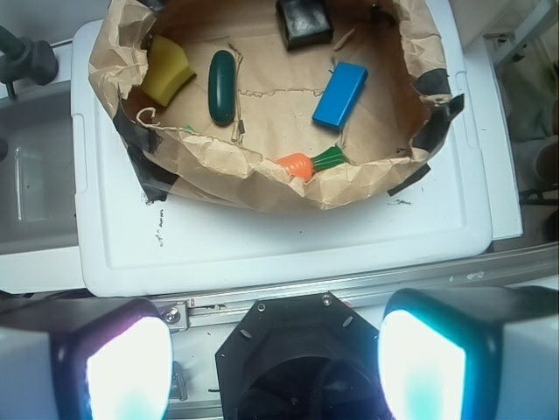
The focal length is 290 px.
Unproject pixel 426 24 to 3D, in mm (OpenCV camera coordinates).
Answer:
(110, -131, 185)

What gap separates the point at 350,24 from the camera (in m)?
0.281

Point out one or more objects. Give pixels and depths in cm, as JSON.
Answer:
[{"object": "table", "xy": [263, 246], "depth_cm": 27.6}]

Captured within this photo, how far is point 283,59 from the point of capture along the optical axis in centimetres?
28.5

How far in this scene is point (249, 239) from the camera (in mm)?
277

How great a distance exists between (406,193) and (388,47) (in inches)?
5.68

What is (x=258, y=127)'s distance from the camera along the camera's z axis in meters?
0.280

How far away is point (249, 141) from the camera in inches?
10.99

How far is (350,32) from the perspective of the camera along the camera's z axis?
280 millimetres

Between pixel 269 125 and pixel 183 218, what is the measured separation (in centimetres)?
12.2

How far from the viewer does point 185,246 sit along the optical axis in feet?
0.909

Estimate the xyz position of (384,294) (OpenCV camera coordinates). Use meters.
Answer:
(0.112, 0.076, 0.270)

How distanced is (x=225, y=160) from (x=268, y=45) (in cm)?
17.6

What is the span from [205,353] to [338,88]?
11.12 inches

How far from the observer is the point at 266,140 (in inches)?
10.98
